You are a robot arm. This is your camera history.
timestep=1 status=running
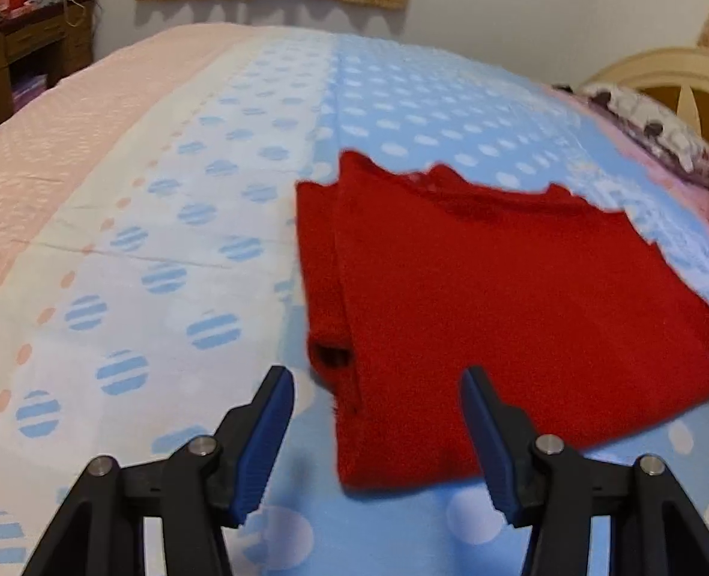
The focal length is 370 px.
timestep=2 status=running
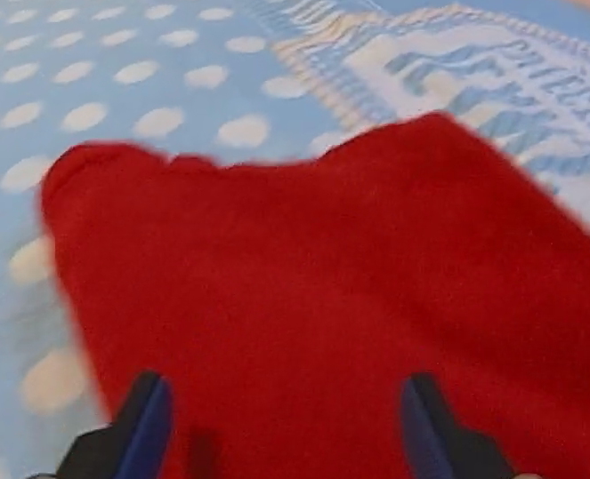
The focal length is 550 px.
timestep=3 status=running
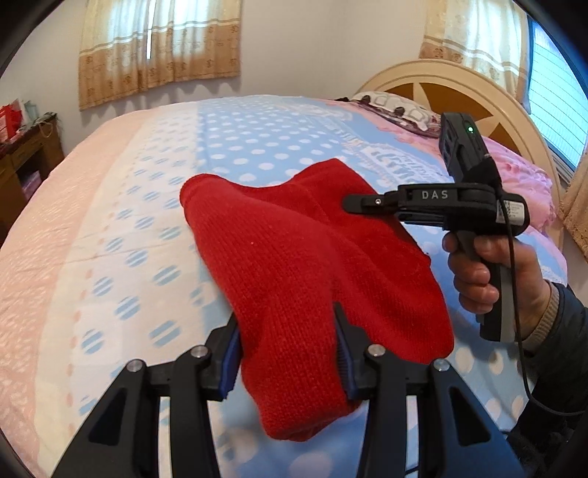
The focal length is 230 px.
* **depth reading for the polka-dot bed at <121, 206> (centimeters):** 30.1
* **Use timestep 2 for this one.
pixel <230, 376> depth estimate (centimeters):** 16.4
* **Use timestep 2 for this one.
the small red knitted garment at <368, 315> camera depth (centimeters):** 18.1
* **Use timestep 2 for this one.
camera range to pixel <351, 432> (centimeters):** 14.8
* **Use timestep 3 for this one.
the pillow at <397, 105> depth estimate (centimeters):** 95.3
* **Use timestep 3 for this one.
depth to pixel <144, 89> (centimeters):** 124.6
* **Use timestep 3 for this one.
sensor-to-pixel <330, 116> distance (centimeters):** 79.4
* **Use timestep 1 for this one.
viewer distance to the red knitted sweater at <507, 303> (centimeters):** 21.9
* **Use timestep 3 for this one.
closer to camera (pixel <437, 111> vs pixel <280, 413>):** pixel <280, 413>
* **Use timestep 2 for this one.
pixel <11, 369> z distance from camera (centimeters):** 20.8
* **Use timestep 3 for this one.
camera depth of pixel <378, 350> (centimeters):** 7.2
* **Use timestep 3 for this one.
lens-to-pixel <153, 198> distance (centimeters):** 32.1
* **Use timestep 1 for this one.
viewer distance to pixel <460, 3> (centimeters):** 155.8
